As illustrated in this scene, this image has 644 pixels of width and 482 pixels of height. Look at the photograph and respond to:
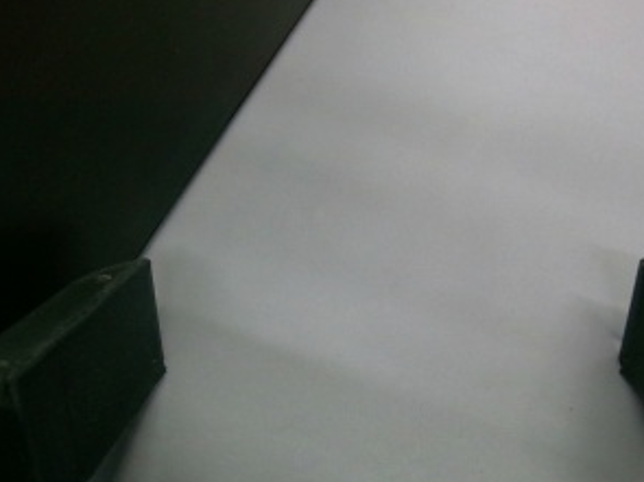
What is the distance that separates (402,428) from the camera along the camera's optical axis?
4.12 inches

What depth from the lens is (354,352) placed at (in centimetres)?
11.3

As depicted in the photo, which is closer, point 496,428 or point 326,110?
point 496,428

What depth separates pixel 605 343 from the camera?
108mm

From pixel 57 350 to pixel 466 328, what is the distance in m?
0.09

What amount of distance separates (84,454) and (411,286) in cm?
7.7

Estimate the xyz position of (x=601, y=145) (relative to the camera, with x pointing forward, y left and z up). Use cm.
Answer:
(13.2, -8.1, 2.8)

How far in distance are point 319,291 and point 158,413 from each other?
0.05m

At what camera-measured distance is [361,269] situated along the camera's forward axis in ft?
0.40

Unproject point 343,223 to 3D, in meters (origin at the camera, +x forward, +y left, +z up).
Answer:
(0.128, -0.006, 0.005)

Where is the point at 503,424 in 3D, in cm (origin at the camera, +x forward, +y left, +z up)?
(10.3, -4.1, -4.1)

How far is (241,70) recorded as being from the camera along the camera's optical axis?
0.459ft

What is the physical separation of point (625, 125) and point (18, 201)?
0.15 metres

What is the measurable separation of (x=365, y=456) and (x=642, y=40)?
15.4 centimetres

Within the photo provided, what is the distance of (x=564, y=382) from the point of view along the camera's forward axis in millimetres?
106

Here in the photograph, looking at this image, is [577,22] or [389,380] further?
[577,22]

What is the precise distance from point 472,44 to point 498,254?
0.07 metres

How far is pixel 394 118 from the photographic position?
142 mm

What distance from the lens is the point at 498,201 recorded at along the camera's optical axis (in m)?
0.13

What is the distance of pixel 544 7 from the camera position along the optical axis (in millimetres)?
158
